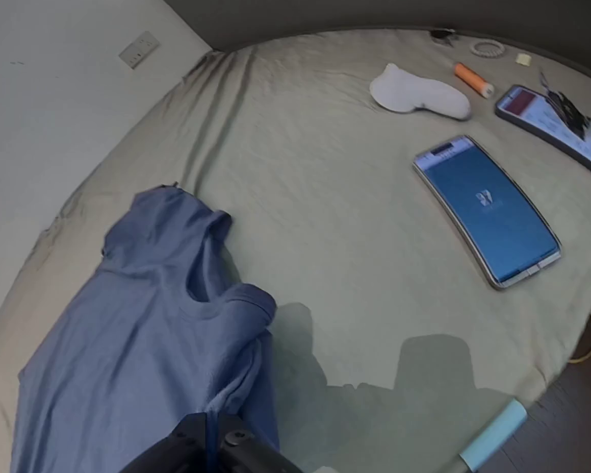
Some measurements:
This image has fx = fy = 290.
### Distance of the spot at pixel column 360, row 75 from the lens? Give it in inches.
17.5 inches

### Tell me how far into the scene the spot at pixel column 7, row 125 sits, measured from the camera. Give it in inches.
30.8 inches

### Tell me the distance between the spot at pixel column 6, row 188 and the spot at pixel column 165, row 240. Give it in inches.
49.6 inches

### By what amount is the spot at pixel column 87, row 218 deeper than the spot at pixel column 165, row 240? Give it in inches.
14.6 inches

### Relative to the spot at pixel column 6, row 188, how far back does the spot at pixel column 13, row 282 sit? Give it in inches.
6.1 inches

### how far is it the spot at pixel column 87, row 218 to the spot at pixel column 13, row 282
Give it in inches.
37.5 inches

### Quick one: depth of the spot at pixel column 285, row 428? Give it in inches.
7.6 inches

